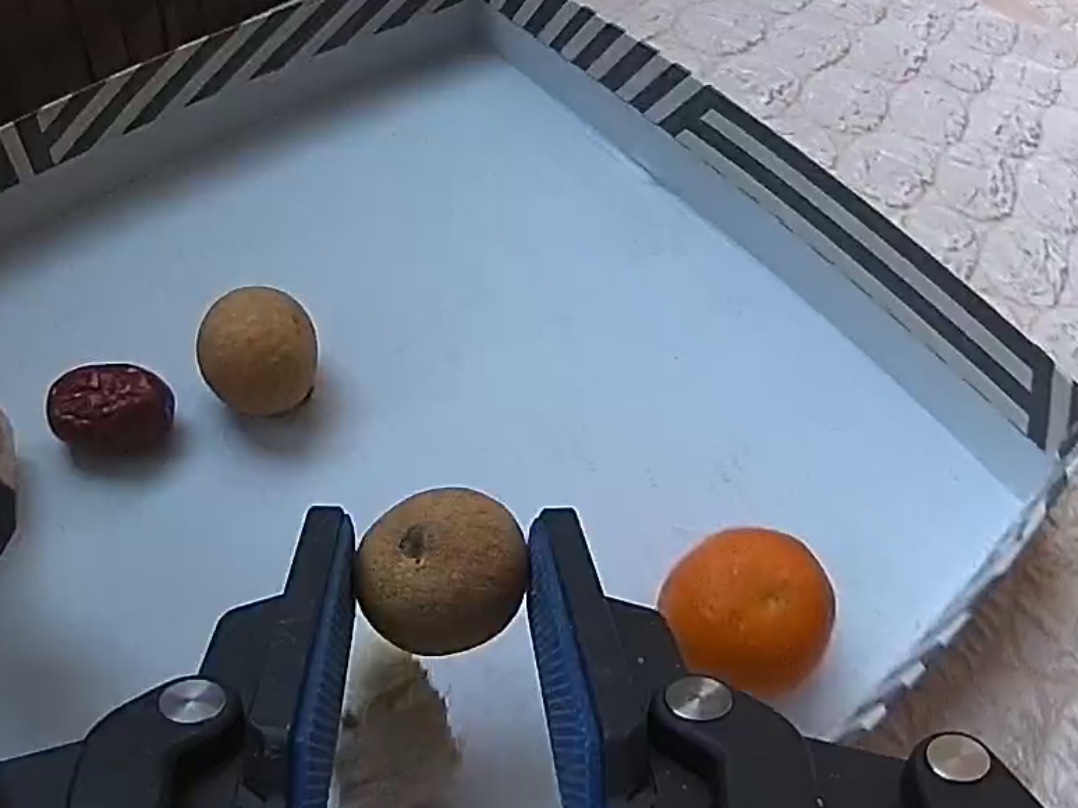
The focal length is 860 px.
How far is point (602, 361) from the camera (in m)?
0.195
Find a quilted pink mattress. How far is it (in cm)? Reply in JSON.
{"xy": [1046, 112], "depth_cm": 26.3}
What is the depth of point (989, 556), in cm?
15.3
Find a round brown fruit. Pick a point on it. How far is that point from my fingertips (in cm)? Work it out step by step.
Where the fingertips would meet: pixel (430, 556), depth ≈ 12.9 cm
Round brown fruit: pixel (440, 567), depth ≈ 11.1 cm
Ahead = object depth - fingertip depth = 11.1 - 12.9 = -1.8 cm
Right of the fingertips ≈ 0.1 cm
Down from the fingertips ≈ -0.4 cm
Straight-line distance = √(ahead² + right² + down²) = √((-1.8)² + 0.1² + (-0.4)²) = 1.8 cm
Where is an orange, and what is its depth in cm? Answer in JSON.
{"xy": [747, 609], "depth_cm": 12.9}
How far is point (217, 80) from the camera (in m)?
0.234
